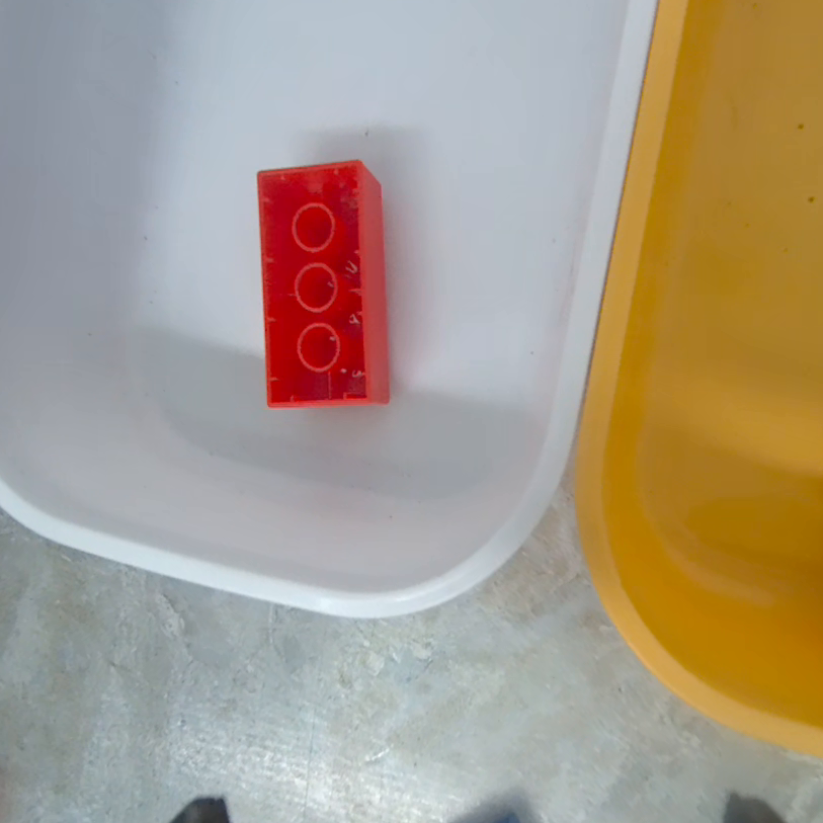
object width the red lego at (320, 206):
35mm
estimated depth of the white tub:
219mm
